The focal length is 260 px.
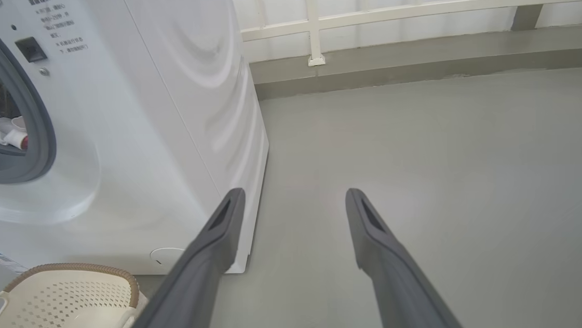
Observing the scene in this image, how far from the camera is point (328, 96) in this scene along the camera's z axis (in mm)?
1091

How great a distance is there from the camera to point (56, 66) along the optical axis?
252 mm

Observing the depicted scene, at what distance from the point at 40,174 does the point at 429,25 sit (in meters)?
1.447

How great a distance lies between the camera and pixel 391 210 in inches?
23.82

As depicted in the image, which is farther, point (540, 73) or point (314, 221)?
point (540, 73)

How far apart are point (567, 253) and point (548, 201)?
137mm

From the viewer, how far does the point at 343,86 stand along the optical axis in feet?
3.597

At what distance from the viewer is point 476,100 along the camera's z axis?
898 mm

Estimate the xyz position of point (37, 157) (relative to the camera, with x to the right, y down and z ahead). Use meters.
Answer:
(-0.351, -0.009, 0.336)

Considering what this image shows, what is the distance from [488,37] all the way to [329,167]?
1013 millimetres

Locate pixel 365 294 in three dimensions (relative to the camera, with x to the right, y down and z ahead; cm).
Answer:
(14.0, 24.8, 47.0)

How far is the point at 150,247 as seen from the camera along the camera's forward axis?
44.9 centimetres

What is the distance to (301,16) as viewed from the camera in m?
1.117

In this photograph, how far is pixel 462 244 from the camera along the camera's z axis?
1.690 ft

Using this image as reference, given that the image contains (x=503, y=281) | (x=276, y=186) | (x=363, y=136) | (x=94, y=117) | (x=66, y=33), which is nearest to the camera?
(x=66, y=33)

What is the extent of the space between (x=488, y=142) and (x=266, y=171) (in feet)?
2.140

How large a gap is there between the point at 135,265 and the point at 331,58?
43.05 inches

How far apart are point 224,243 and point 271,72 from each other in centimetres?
118.7

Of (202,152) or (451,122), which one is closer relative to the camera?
(202,152)

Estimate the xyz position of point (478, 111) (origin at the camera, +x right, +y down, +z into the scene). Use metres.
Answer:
(0.619, -0.173, 0.846)

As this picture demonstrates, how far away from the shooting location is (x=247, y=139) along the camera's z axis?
611 mm

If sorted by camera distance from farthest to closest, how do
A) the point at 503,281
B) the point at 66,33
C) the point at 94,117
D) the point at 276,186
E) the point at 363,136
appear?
the point at 363,136 → the point at 276,186 → the point at 503,281 → the point at 94,117 → the point at 66,33
